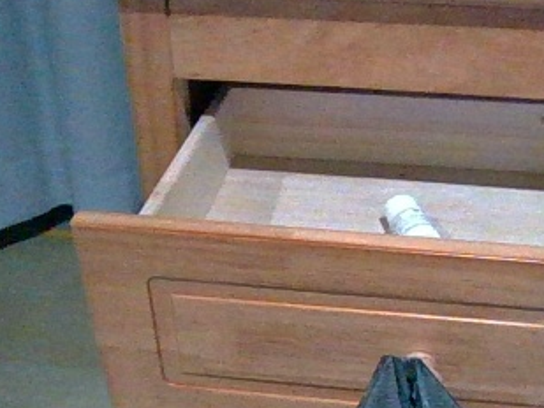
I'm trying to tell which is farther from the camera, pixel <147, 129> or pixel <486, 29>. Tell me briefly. It's pixel <147, 129>.
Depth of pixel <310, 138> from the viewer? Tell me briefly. 0.625m from the camera.
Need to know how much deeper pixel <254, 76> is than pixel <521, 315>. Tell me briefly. I'd say 0.170m.
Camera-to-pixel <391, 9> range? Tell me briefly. Around 0.477m.
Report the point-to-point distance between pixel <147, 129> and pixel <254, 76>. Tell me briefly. About 0.100m apart.
